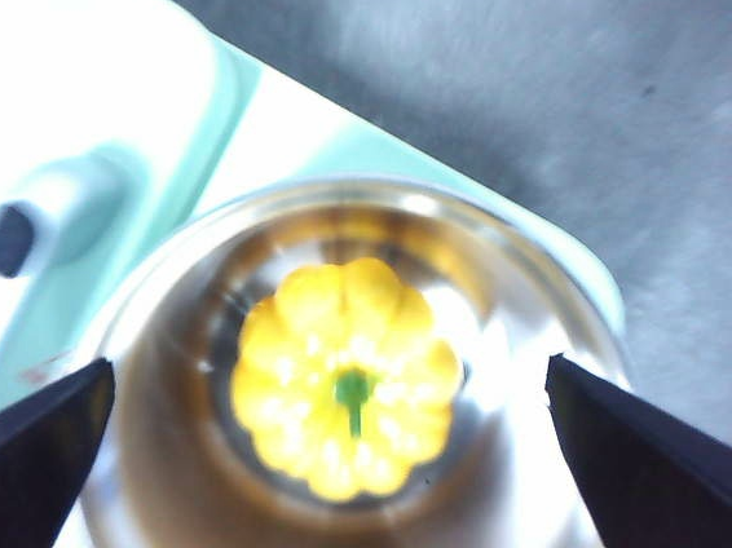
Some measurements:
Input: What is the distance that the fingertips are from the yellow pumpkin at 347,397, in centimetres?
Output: My estimate: 6.8 cm.
